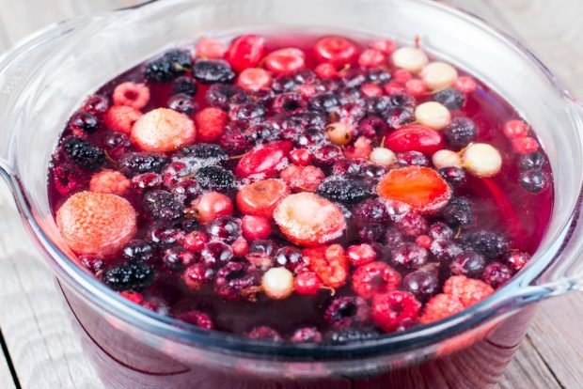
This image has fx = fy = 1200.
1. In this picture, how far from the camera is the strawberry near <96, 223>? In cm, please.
The strawberry near <96, 223> lies at roughly 43.6 centimeters from the camera.
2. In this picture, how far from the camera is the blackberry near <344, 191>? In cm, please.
The blackberry near <344, 191> lies at roughly 45.0 centimeters from the camera.
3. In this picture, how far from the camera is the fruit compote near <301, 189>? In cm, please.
The fruit compote near <301, 189> lies at roughly 45.5 centimeters from the camera.
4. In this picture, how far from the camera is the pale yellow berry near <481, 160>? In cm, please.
The pale yellow berry near <481, 160> lies at roughly 47.0 centimeters from the camera.
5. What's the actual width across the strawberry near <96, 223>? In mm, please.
The real width of the strawberry near <96, 223> is roughly 29 millimeters.
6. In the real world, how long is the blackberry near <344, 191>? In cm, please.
In the real world, the longest dimension of the blackberry near <344, 191> is about 1.9 centimeters.
